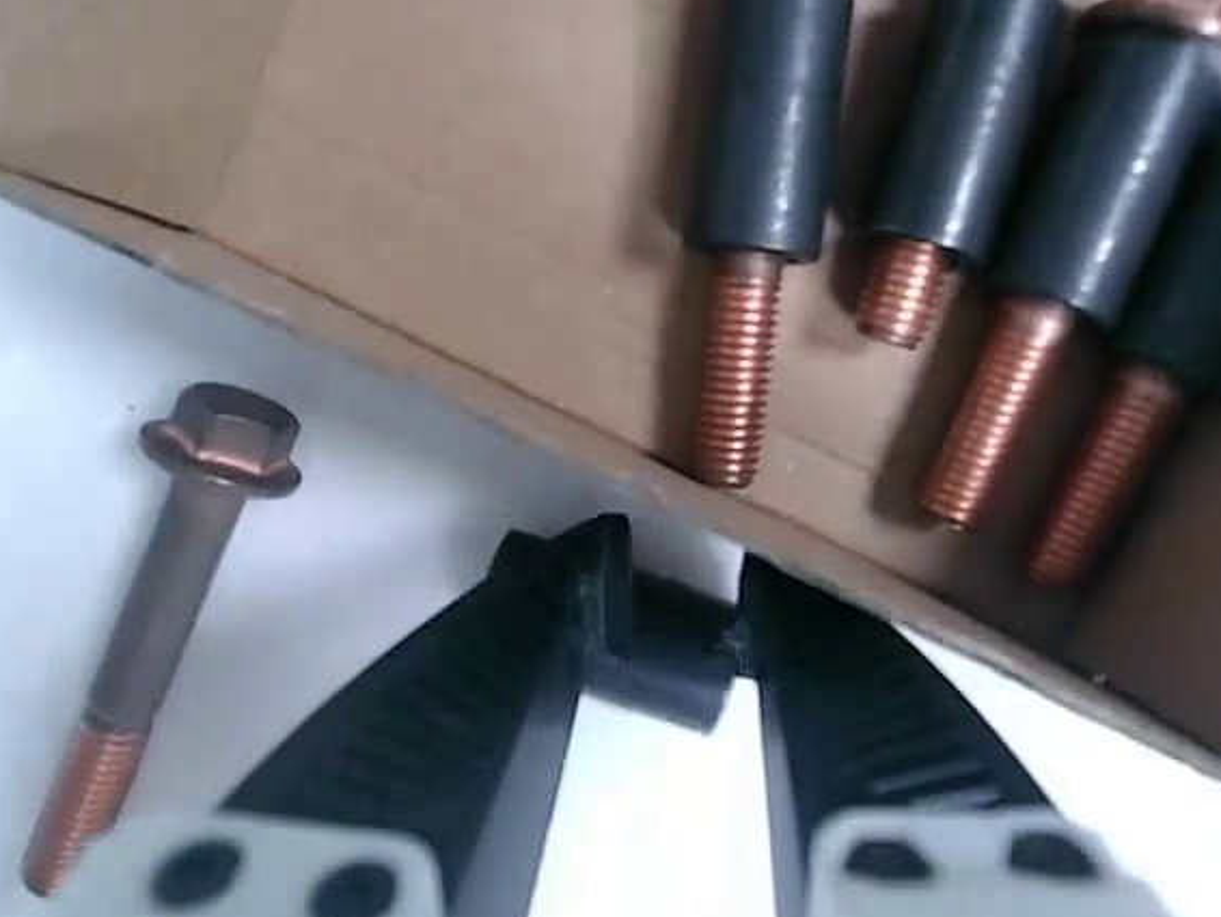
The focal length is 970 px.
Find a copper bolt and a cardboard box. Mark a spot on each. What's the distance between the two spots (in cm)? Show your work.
Copper bolt: at (1019, 361), depth ≈ 12.1 cm
Cardboard box: at (391, 121), depth ≈ 12.9 cm
Offset across the image ≈ 8.6 cm
Depth offset = 12.9 - 12.1 = 0.8 cm
Distance = √(offset across the image² + depth offset²) = √(8.6² + 0.8²) = 8.6 cm
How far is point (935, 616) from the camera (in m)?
0.10
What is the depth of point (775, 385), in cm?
13.2
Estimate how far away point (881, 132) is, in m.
0.13
